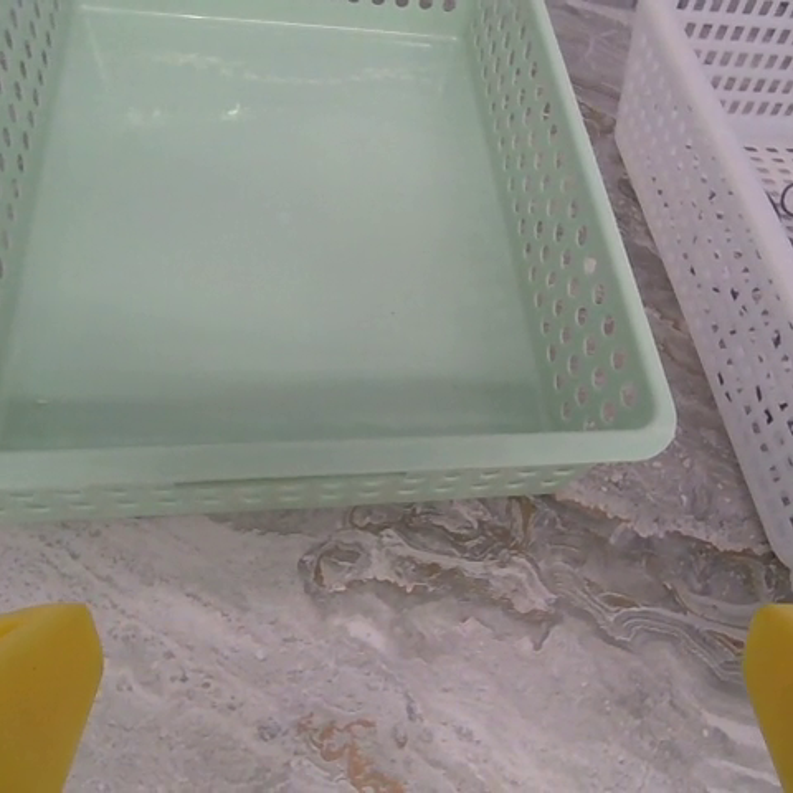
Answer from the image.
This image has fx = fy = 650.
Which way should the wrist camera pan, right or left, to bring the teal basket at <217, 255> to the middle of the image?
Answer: Left
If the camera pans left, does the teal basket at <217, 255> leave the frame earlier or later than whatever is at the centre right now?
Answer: Later
